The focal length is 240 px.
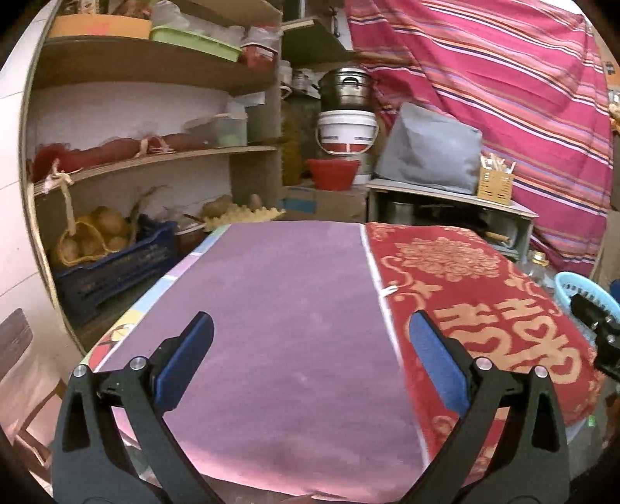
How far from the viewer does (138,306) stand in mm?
287

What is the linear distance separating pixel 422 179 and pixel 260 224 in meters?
0.741

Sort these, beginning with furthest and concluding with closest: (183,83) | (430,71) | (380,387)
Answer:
(430,71) > (183,83) > (380,387)

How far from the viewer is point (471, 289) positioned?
32.4 cm

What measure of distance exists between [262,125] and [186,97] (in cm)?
33.9

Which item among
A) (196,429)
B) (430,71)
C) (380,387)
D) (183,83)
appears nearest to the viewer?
(196,429)

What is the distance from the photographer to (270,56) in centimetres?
69.0

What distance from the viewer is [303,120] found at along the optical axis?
45.67 inches

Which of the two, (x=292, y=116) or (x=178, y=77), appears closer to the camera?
(x=178, y=77)

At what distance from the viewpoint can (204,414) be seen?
0.510 feet

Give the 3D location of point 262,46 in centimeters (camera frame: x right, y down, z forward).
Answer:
(-17.1, -71.0, 61.7)

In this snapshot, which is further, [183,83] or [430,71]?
[430,71]

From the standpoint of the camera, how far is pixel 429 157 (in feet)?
2.863

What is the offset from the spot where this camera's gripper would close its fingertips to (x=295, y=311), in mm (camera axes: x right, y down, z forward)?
(-19, 49, 170)

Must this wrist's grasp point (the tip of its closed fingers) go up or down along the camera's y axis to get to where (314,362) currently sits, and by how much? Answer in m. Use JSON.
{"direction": "down", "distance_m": 0.082}

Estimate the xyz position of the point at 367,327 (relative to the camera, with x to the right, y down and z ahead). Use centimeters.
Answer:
(6.8, 9.7, 26.9)

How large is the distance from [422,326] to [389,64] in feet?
4.769

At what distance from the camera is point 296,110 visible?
1081 mm

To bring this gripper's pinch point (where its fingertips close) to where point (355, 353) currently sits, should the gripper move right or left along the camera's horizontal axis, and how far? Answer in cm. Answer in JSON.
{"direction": "right", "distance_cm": 4.8}

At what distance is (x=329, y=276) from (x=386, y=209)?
76.4 cm

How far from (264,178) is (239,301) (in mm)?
740

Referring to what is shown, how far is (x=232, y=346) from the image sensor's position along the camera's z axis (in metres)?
0.240

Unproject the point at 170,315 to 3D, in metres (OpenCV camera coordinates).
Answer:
(-0.192, 0.094, 0.280)

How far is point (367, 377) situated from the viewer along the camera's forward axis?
201 millimetres

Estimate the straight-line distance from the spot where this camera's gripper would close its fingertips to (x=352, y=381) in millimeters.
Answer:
120

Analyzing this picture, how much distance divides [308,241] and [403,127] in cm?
76.9

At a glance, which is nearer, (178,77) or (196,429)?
(196,429)
